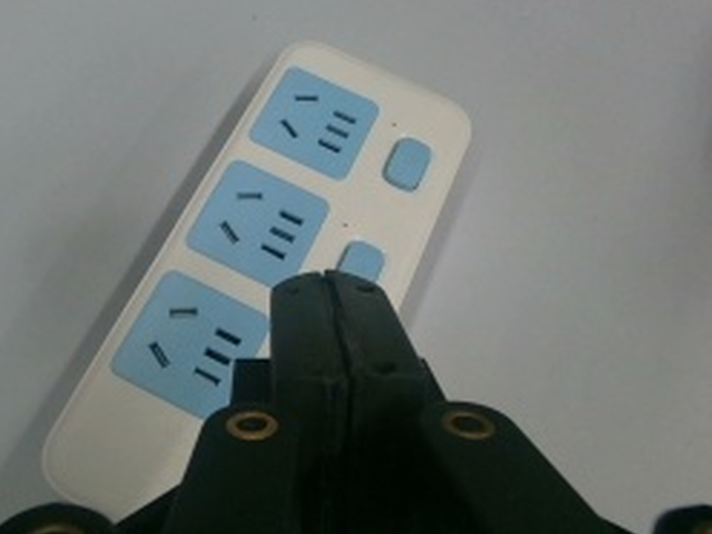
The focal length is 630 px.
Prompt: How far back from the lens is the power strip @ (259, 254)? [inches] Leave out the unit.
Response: 7.2

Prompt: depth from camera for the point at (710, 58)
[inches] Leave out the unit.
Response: 11.6

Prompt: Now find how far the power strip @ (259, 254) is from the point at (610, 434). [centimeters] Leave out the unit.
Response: 13.2

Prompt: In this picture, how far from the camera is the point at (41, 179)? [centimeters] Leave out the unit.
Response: 20.6

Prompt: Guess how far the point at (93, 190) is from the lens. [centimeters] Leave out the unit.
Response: 20.9

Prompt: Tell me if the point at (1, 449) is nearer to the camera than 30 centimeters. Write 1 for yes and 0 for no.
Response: 1

